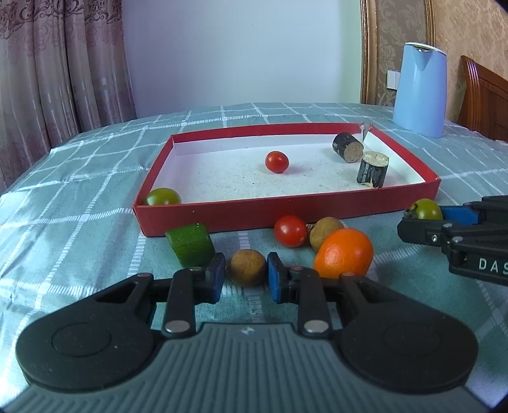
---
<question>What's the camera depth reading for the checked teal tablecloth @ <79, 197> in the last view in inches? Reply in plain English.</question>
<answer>About 10.2 in.</answer>
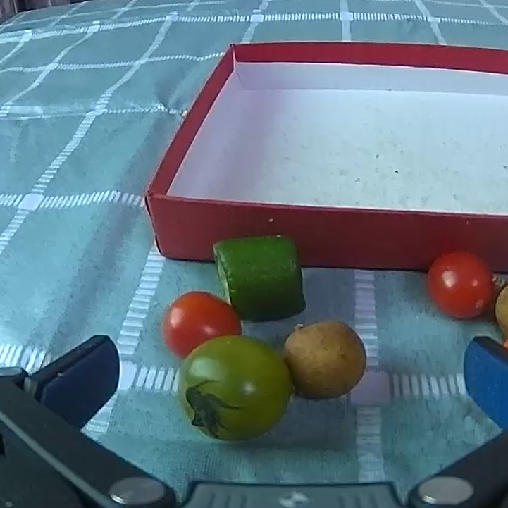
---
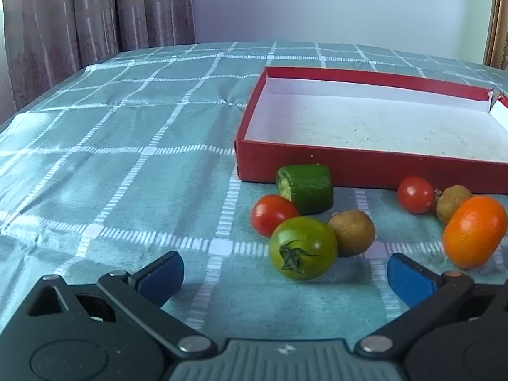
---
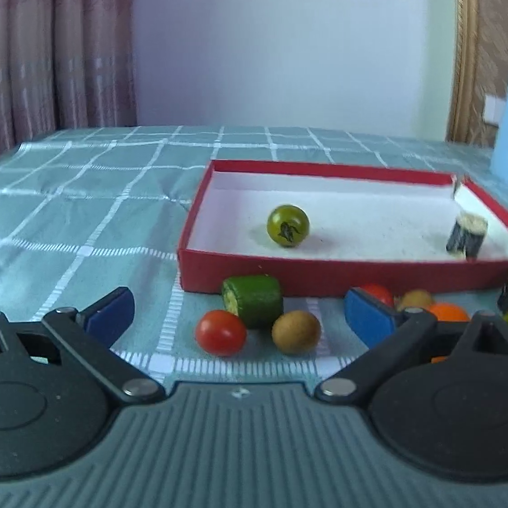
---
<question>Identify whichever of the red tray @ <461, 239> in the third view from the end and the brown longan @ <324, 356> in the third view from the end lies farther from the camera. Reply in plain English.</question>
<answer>The red tray is further away.</answer>
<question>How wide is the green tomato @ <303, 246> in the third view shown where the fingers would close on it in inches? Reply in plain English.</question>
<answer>Roughly 1.3 in.</answer>
